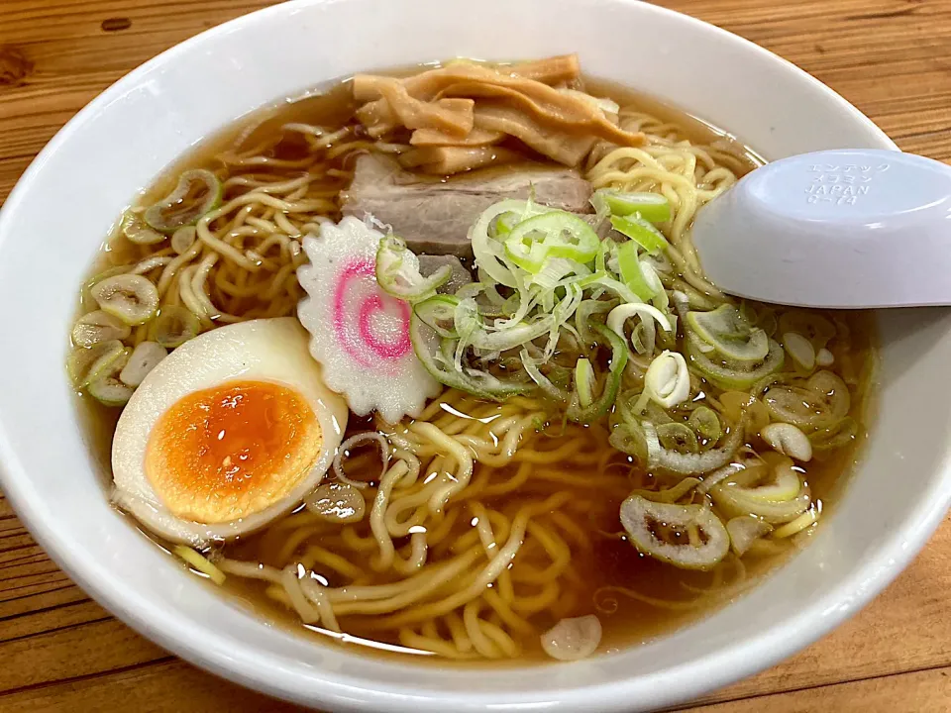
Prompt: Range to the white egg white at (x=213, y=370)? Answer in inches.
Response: 9 inches.

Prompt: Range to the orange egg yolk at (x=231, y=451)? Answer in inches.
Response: 8 inches.

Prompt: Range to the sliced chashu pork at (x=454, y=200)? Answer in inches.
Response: 10 inches.

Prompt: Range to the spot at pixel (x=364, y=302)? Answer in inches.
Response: 9 inches.

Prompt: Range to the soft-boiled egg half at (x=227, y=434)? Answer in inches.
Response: 8 inches.

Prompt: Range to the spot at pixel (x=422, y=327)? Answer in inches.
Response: 9 inches.

